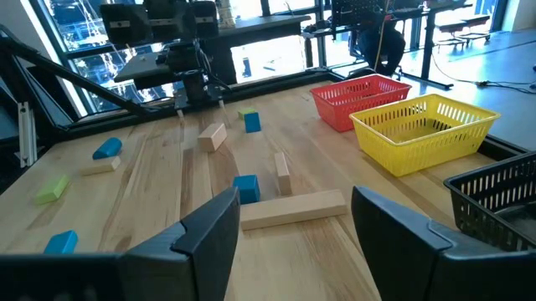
Would tapping the blue block located at (62, 242) from the left move it closer to the middle of the image?
yes
After rotating the image 180 degrees, is the blue block located at (62, 242) on the right or left of the wood block located at (311, 206)?
right
